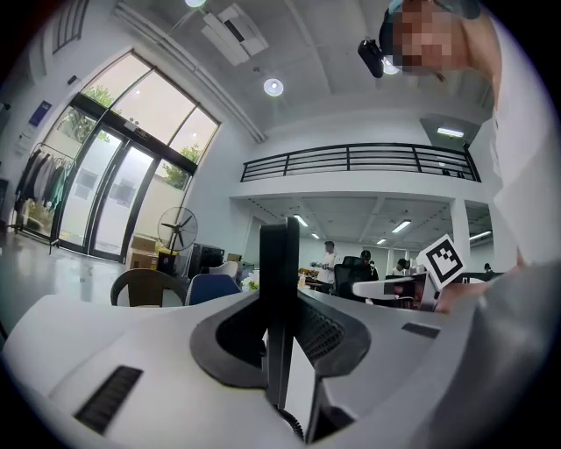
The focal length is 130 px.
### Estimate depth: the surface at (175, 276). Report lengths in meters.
approx. 2.32 m

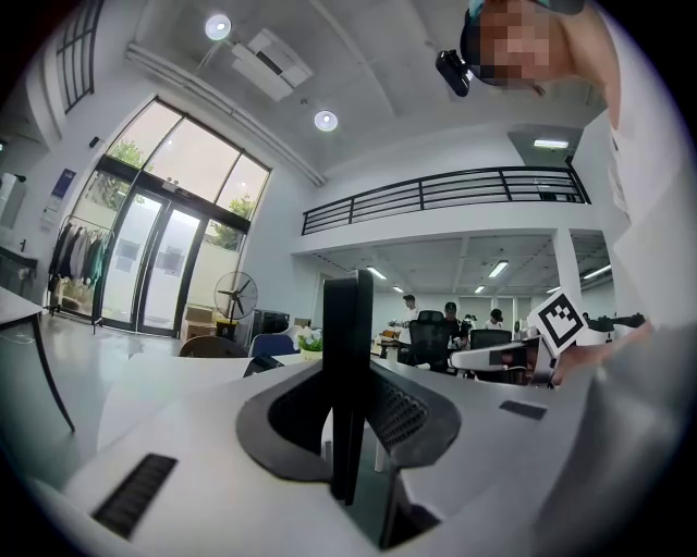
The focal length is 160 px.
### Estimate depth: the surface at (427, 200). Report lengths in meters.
approx. 2.61 m

